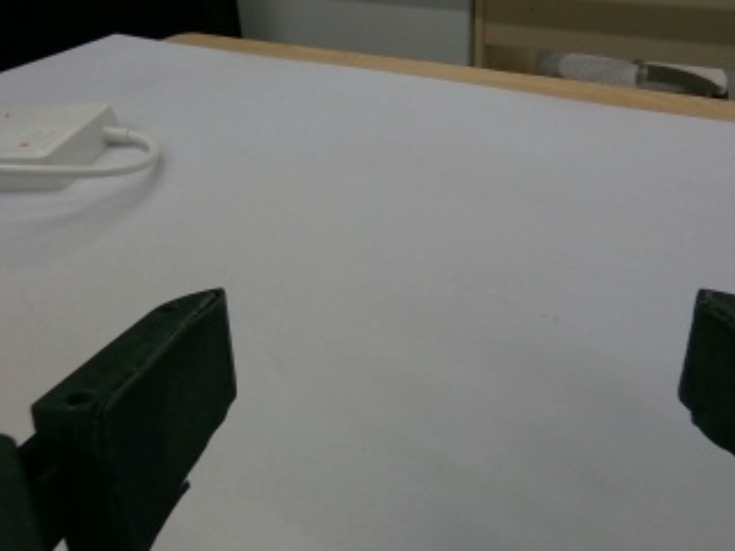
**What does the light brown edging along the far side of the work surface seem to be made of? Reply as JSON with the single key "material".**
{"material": "wood"}

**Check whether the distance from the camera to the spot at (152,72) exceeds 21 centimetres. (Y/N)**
Y

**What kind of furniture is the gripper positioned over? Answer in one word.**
Table

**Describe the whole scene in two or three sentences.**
Two dark gripper fingers reach in from the lower left and right over a mostly empty, pale tabletop. A white box-like device with a looping white cable sits at the left edge. Beyond the table's far edge are a dark shape, a grey surface and a tan shelf-like structure with a whitish object in it.

